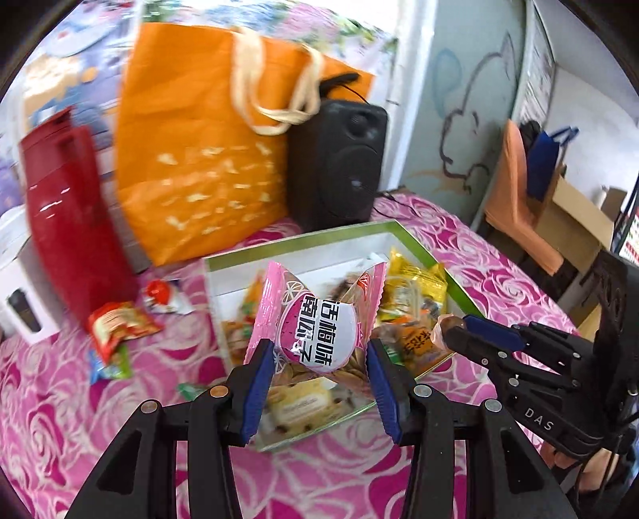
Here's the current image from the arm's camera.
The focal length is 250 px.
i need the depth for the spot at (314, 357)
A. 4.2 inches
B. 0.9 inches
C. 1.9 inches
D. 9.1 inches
A

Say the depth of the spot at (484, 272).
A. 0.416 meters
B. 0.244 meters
A

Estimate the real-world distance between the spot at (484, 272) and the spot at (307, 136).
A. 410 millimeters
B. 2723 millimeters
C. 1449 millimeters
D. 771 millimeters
A

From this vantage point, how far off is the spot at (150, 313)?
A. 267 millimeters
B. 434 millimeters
A

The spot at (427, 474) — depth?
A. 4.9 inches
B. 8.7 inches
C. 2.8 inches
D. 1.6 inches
D

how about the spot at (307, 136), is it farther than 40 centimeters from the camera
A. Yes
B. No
B

